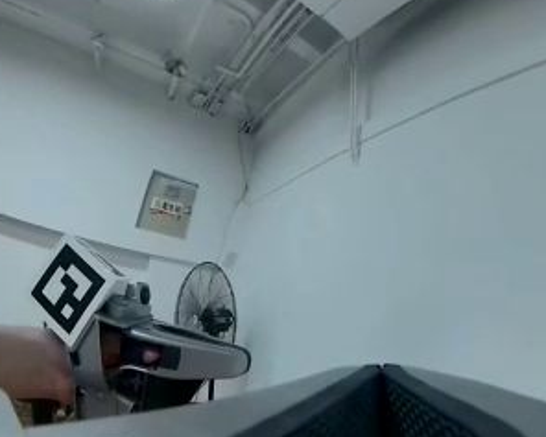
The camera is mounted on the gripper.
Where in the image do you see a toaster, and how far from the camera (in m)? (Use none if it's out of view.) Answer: none
Compared with the spot at pixel 294,312, is the fan closer to the camera? (Use none if it's out of view.) Answer: No
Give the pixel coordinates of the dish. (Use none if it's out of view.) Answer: none
